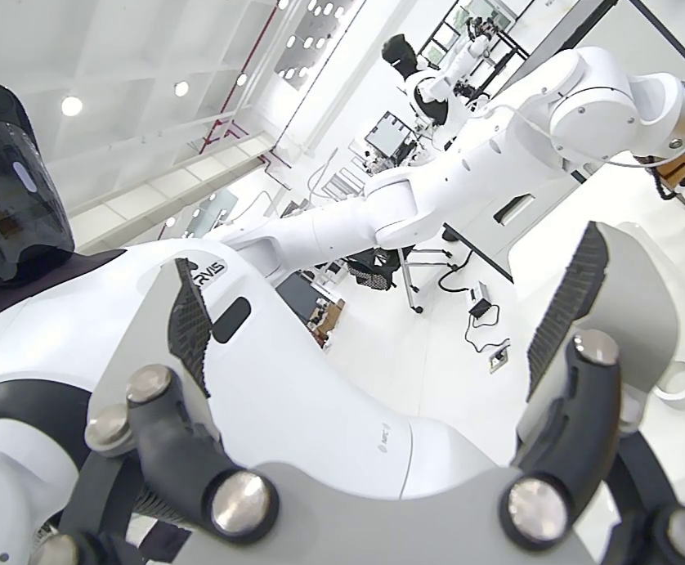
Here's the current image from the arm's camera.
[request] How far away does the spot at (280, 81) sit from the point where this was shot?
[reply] 5.857 m.
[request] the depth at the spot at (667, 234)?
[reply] 0.467 m.
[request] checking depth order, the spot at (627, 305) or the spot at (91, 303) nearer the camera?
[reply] The spot at (627, 305).
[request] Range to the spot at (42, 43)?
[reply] 3.376 m.
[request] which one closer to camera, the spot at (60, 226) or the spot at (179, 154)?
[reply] The spot at (60, 226).
